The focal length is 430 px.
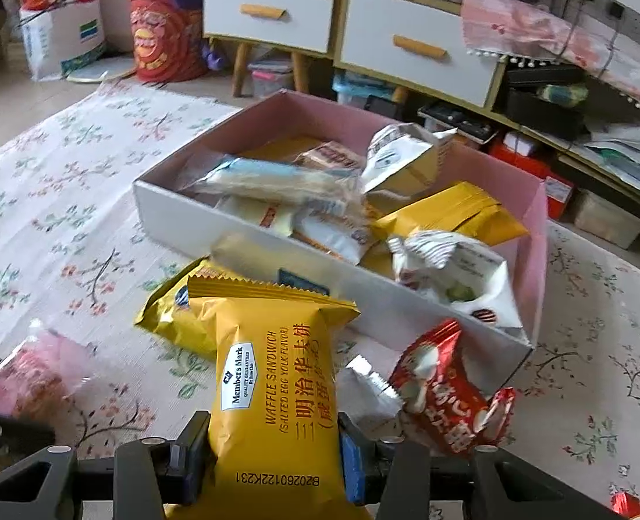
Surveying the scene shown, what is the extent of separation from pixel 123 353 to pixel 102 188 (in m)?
0.169

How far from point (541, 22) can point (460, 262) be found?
0.883 meters

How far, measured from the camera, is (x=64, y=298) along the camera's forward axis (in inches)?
9.22

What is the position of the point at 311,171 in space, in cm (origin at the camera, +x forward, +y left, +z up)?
(27.2, 0.5, 5.7)

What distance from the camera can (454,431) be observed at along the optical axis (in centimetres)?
17.7

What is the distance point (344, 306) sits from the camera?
0.149m

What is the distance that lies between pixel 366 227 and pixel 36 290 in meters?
0.220

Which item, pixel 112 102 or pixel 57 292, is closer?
pixel 57 292

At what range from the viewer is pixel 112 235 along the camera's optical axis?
28.0cm

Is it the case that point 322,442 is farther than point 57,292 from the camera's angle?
No

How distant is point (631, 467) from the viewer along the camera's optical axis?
197 millimetres

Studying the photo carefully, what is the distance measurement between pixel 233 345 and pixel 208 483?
4.3cm

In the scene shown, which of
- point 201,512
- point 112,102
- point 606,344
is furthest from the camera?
point 112,102

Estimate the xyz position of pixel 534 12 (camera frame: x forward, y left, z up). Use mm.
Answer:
(781, -499, 578)

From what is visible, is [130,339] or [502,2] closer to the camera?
[130,339]

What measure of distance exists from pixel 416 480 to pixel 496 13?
0.988m

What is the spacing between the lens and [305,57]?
1.044 m

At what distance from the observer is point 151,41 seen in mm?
1168

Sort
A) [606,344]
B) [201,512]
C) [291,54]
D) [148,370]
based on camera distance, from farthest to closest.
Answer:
1. [291,54]
2. [606,344]
3. [148,370]
4. [201,512]

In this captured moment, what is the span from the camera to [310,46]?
38.66 inches

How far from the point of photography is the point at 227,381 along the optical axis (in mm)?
118

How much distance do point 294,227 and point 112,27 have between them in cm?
163.1

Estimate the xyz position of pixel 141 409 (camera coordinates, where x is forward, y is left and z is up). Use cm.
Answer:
(19.1, 8.8, -7.3)
